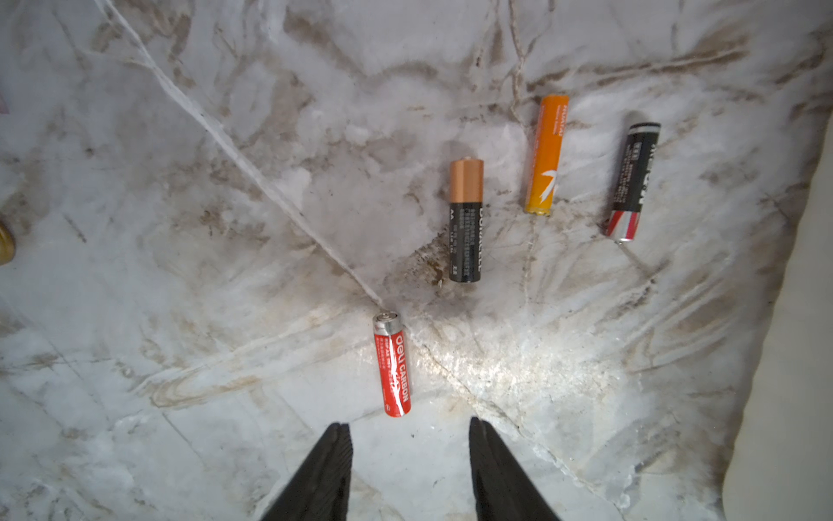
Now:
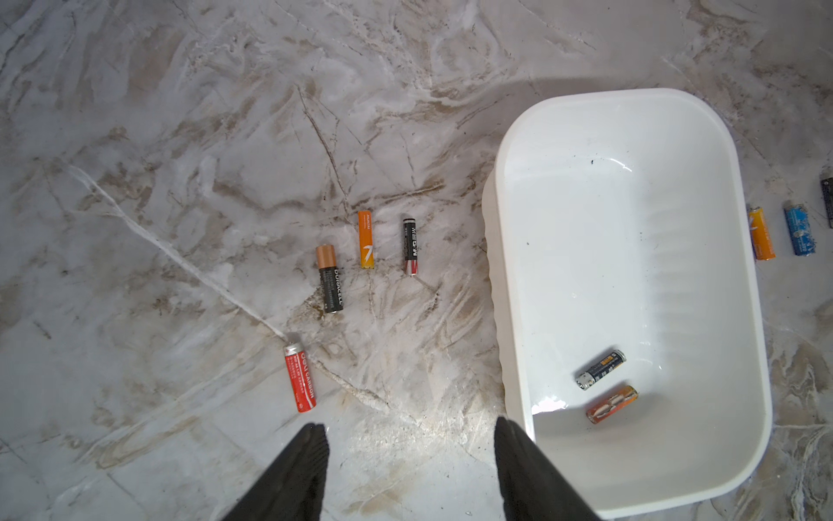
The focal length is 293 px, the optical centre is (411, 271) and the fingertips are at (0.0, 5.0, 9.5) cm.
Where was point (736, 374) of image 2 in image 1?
out of view
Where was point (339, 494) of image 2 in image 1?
[426, 512]
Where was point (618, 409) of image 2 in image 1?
out of view
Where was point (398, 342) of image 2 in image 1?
[558, 345]
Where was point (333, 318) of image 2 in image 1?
[458, 287]
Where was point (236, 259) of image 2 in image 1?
[316, 164]
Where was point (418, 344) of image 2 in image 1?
[592, 355]
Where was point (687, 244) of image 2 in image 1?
out of view
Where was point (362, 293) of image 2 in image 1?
[514, 256]
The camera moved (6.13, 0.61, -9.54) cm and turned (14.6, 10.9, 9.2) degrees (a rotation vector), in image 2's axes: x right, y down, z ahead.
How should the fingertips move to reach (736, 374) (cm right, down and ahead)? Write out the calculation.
Match in image 1: out of view, so can't triangulate
Depth: about 19.9 cm
Right of the camera: about 22.2 cm
Down from the camera: about 6.5 cm
Offset = (right, down, depth) - fingertips = (22.2, 6.5, 19.9) - (0.0, 5.0, 9.5) = (22.2, 1.5, 10.4) cm
Between the fingers? no
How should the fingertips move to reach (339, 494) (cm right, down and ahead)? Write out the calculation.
Match in image 1: (426, 512)
Lens distortion: small
Without the rotation = (426, 512) rotated by (-14.6, -10.9, -9.2) degrees = (423, 669)
Disparity in y = 669 - 494 = 175 px
Pixels from centre = 669 - 271 = 398 px
Depth = (focal length * move down - pixels from centre * move ahead) / disparity = (293 * 0.61 - 398 * (-9.54)) / 175 = (178.73 - (-3796.92)) / 175 = 3975.65 / 175 = 22.7 cm
Right of the camera: about -5.6 cm
Down from the camera: about 16.1 cm
Offset = (right, down, depth) - fingertips = (-5.6, 16.1, 22.7) - (0.0, 5.0, 9.5) = (-5.6, 11.1, 13.2) cm
Between the fingers? no
